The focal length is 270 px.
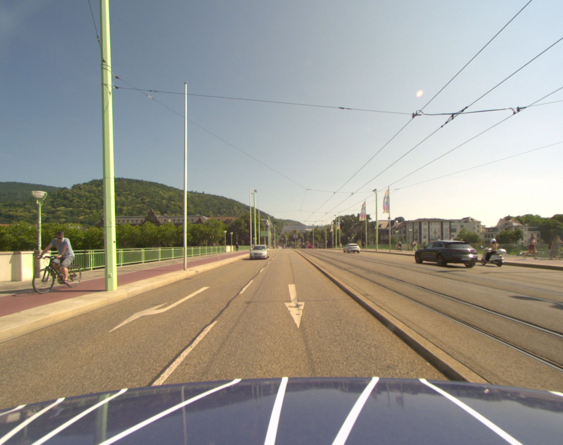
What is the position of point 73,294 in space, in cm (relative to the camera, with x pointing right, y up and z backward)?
(-632, -221, -808)

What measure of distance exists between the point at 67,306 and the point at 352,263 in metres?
16.0

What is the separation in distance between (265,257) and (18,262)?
18.2m

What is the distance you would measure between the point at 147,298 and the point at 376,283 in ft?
26.1

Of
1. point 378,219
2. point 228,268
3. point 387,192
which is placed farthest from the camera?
point 378,219

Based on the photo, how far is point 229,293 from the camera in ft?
29.8

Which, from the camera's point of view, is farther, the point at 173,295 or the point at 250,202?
the point at 250,202

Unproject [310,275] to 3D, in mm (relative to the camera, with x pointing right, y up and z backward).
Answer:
(1413, -2614, -12809)

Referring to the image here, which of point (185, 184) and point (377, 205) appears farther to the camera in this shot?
point (377, 205)

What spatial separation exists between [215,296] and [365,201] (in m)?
48.2

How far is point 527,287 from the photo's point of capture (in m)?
8.21

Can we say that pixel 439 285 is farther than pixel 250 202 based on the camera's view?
No

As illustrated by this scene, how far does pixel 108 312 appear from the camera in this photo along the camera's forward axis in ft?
22.4

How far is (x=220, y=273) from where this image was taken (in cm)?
1516

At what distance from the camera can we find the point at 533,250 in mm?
19448

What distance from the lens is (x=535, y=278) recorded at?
11.3m

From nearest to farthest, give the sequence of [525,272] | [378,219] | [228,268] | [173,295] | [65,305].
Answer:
[65,305] → [173,295] → [525,272] → [228,268] → [378,219]

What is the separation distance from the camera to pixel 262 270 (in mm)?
16137

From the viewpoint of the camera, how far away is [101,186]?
8.12m

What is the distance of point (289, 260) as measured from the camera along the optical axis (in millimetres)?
24393

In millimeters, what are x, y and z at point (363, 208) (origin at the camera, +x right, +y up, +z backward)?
(16076, 2605, -52581)

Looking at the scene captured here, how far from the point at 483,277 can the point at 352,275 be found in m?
5.28

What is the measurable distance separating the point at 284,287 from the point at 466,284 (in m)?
6.44
